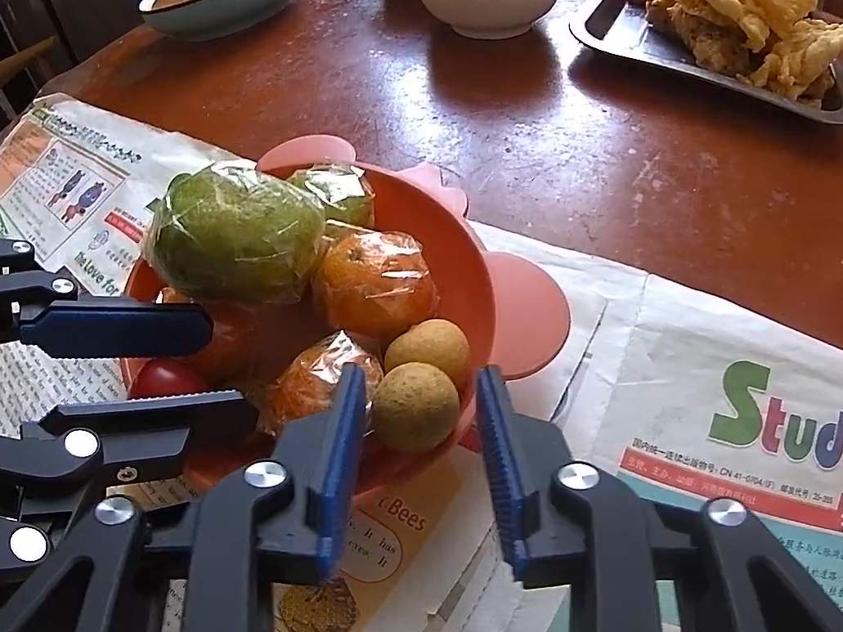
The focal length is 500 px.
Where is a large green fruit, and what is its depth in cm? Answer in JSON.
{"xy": [231, 232], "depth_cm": 13.6}
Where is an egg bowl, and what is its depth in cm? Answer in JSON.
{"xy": [218, 15], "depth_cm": 38.2}
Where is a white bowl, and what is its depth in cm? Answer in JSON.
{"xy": [482, 7], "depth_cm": 29.4}
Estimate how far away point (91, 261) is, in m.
0.230
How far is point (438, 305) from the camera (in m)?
0.177
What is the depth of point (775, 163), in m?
0.219
